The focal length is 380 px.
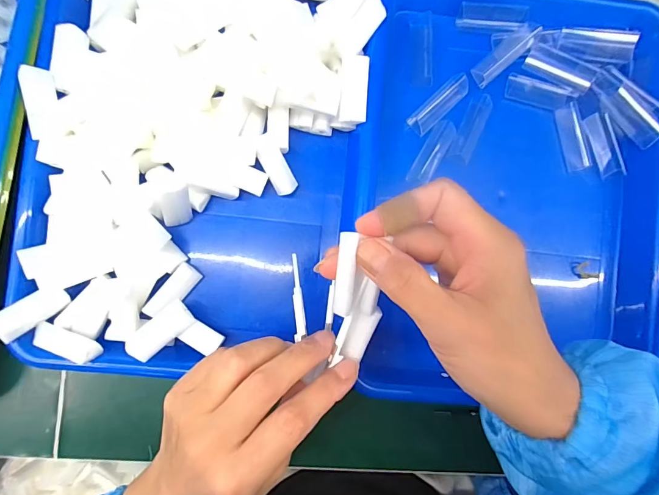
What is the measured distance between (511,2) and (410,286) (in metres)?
0.274

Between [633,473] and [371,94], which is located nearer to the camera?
[633,473]

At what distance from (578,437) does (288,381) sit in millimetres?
138

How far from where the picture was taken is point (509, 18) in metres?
0.312

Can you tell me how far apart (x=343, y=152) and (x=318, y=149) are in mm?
21

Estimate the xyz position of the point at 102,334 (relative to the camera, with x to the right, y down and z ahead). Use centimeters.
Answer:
(-16.5, 6.3, 27.1)

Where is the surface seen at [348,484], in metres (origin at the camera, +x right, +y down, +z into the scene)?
(0.017, 0.217, 0.339)

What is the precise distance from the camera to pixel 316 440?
0.302 meters

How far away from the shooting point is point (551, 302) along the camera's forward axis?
31.1cm

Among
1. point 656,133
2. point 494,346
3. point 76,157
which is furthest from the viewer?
point 656,133

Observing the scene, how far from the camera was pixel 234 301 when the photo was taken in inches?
11.50

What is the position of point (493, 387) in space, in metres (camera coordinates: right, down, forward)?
(0.076, 0.065, 0.174)

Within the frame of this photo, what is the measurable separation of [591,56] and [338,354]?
32.3cm

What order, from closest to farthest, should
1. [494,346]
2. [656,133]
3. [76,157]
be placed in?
[494,346]
[76,157]
[656,133]

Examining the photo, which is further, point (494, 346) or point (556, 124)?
point (556, 124)

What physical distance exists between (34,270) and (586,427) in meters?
0.339

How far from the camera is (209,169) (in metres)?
0.285

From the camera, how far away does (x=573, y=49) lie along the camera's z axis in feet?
1.061

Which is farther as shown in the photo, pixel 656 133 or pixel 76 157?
pixel 656 133

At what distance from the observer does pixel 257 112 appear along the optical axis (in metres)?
0.292

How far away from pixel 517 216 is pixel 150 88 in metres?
0.303

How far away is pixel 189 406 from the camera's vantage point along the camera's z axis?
20.5cm

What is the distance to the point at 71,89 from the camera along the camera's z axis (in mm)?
272
